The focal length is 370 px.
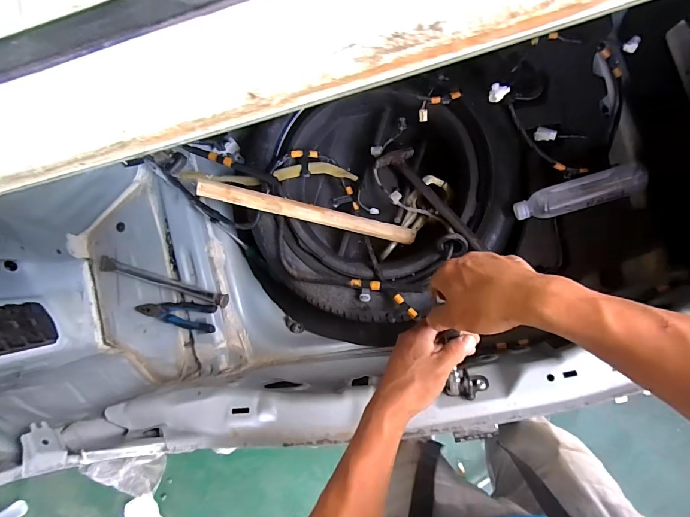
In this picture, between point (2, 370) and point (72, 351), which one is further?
point (72, 351)

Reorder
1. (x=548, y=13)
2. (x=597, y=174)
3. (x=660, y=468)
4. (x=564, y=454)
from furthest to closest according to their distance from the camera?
(x=660, y=468) → (x=597, y=174) → (x=564, y=454) → (x=548, y=13)

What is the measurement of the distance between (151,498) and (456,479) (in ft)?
4.287

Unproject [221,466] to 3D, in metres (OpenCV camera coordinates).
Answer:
(-0.443, 0.748, 1.317)

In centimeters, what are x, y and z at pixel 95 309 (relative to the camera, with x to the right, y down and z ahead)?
(-56.6, 11.6, 83.1)

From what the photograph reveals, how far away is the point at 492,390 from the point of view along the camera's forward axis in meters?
0.509

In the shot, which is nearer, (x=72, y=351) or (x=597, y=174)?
(x=597, y=174)

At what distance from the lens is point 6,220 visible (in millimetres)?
632

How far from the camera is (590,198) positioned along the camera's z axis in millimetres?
630

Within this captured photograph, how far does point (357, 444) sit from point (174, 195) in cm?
65.4

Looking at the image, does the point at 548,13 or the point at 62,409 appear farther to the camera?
the point at 62,409

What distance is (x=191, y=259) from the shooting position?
2.575 ft

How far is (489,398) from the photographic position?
0.505 m

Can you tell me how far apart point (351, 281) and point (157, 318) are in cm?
43.3

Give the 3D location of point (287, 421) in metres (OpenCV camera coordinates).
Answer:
(-0.086, 0.244, 0.547)

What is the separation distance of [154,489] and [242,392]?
1.162 metres

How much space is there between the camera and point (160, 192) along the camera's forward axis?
795 millimetres

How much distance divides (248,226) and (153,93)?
459mm

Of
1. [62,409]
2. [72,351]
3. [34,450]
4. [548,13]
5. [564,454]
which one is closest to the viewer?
[548,13]

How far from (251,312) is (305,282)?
0.164 meters

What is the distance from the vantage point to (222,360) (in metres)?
0.772

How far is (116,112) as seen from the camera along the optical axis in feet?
2.709

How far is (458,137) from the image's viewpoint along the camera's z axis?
72.2cm
